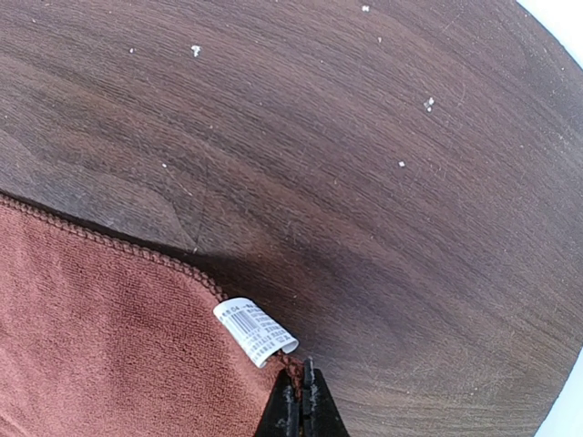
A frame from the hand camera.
range to point (163, 250) = 12.0 cm
point (321, 389)/point (450, 22) farther from lens = point (450, 22)
point (357, 232) z-depth = 13.0 cm
sensor-to-point (189, 266) distance = 12.0 cm
